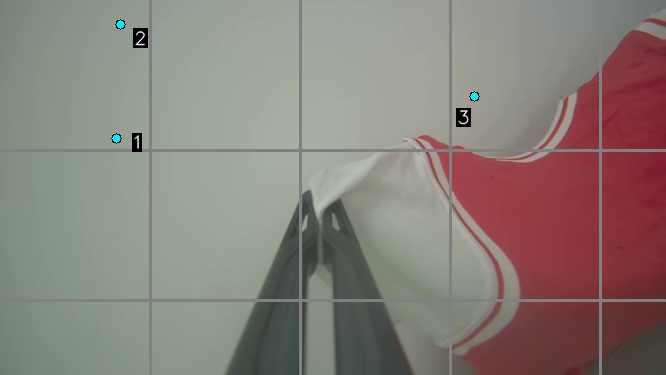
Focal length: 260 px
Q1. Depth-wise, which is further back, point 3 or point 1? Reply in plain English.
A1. Of point 3 and point 1, the camera is farther from point 3.

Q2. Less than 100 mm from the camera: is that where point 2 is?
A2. No.

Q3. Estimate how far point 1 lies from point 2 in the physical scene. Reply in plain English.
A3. In the real scene, point 2 and point 1 are separated by 98 mm, point to point.

